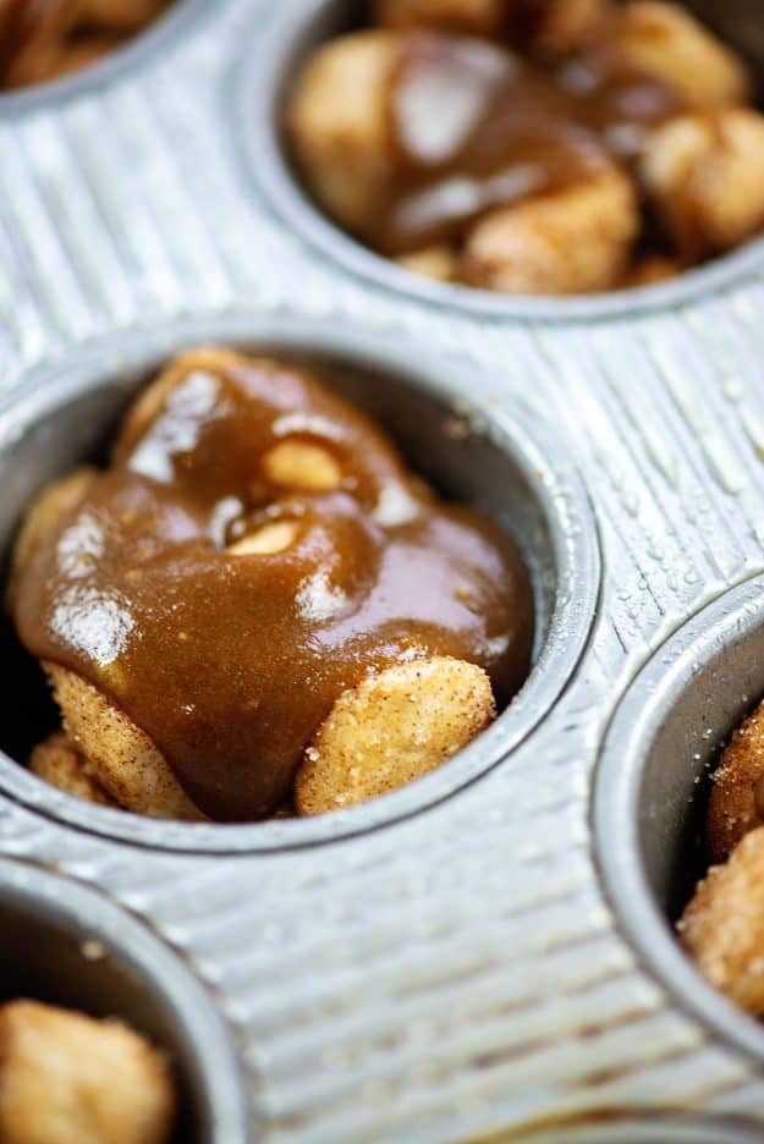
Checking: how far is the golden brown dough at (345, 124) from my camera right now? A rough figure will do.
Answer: 288 mm.
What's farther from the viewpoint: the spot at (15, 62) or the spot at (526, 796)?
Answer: The spot at (15, 62).
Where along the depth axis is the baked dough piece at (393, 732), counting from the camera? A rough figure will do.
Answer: 228 mm.
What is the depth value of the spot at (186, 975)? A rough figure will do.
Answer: 208 mm.
